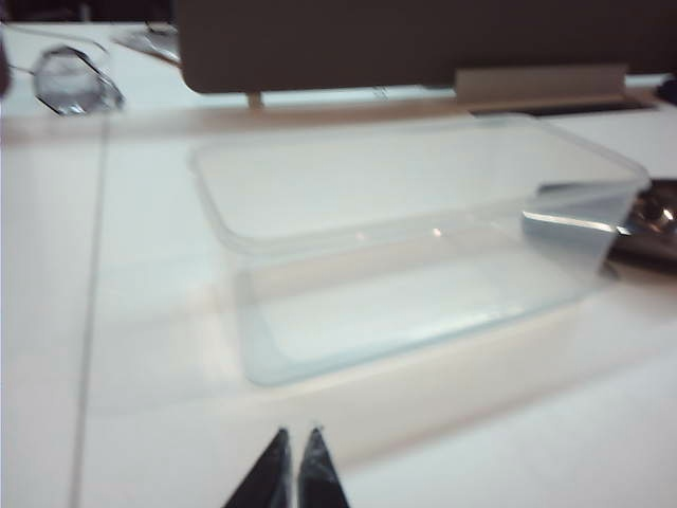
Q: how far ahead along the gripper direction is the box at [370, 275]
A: 10.2 inches
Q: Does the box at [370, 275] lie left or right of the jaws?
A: right
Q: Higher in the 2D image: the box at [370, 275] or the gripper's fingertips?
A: the box at [370, 275]
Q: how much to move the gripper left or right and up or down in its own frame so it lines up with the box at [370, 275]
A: right 1.0 inches, down 4.7 inches
